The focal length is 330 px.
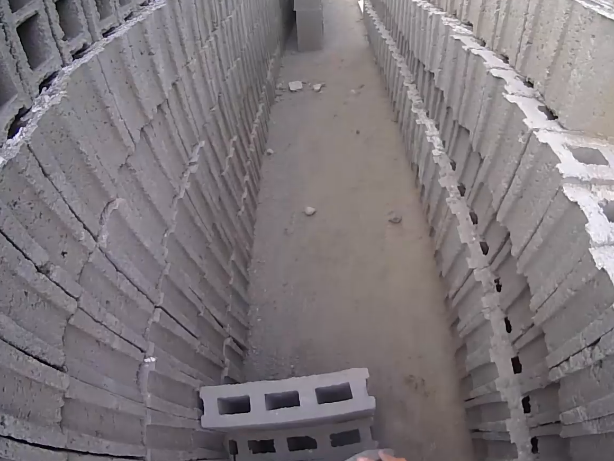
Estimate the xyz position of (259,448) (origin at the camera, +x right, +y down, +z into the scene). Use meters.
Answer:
(-0.163, 0.604, 0.769)

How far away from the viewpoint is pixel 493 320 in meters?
0.627

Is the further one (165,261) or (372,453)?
(165,261)

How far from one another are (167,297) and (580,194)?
2.423 feet

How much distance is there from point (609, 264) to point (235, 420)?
29.70 inches

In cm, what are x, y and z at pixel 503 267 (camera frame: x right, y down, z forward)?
(44.7, 7.7, 64.5)

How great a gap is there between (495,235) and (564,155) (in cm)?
37.1

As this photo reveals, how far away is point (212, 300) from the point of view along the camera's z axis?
91.3 cm

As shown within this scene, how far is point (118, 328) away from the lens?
455 millimetres

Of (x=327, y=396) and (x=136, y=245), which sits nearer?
(x=136, y=245)

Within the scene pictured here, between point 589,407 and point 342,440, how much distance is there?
2.190 ft

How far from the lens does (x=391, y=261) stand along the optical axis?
1282 millimetres

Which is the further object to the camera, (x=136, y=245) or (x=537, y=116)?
(x=136, y=245)

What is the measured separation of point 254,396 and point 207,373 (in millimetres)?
219

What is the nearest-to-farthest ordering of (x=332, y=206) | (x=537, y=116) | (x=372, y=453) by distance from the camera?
(x=537, y=116), (x=372, y=453), (x=332, y=206)

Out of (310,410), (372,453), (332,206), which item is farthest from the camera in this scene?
(332,206)

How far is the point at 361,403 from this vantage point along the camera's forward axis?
61.3 centimetres

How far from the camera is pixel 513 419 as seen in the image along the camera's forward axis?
492 mm

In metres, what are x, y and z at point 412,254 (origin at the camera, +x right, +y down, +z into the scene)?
(0.432, 0.095, 1.285)

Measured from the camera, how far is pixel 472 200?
2.580 ft

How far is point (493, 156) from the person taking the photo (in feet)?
1.640

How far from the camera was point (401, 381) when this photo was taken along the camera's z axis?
99.9 cm

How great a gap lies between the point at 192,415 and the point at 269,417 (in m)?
0.184
